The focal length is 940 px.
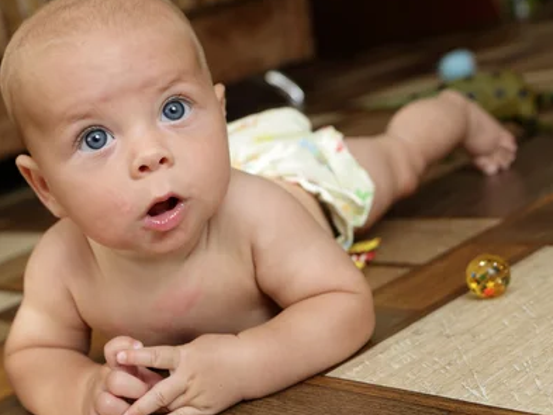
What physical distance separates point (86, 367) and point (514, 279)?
1.15 feet

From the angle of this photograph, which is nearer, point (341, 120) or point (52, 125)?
point (52, 125)

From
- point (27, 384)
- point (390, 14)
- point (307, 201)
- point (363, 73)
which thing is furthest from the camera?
point (390, 14)

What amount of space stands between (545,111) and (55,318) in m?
0.98

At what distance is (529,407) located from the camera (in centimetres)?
55

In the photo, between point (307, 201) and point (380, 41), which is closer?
point (307, 201)

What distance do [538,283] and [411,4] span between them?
2.89m

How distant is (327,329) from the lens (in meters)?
0.67

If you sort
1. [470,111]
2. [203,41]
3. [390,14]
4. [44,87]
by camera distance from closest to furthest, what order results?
[44,87], [470,111], [203,41], [390,14]

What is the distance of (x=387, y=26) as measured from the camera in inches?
142

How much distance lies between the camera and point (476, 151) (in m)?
1.18

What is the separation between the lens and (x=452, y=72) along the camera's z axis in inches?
78.5

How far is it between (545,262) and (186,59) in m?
0.36

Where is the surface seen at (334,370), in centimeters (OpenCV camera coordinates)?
(4, 12, 67)

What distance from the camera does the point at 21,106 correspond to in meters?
0.63

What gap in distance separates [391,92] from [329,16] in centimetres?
173

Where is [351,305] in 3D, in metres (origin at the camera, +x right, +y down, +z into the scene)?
(0.05, 0.07, 0.68)

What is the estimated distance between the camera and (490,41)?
2.83m

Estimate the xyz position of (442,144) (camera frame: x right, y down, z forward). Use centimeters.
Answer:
(19, -7, 109)

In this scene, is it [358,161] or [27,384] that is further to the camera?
[358,161]

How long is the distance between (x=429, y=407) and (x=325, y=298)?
0.43ft

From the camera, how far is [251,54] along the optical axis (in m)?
2.33

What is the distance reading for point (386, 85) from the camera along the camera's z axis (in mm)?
2332
